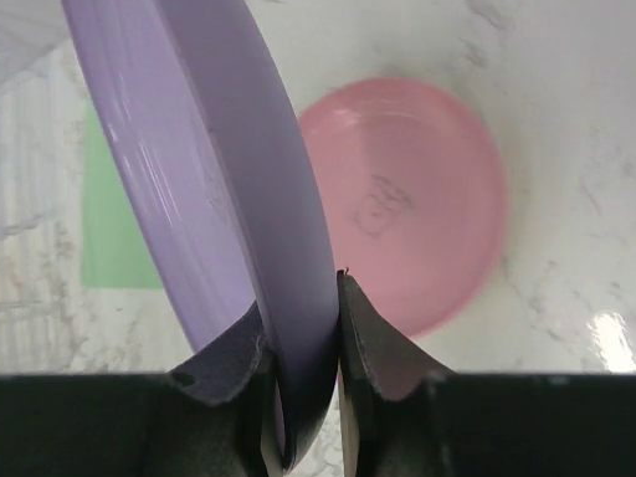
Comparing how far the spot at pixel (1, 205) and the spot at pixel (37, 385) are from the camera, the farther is the spot at pixel (1, 205).
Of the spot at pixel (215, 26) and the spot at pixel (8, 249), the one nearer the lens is the spot at pixel (215, 26).
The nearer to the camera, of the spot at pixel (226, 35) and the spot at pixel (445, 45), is the spot at pixel (226, 35).
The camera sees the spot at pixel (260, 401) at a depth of 6.7 centimetres.
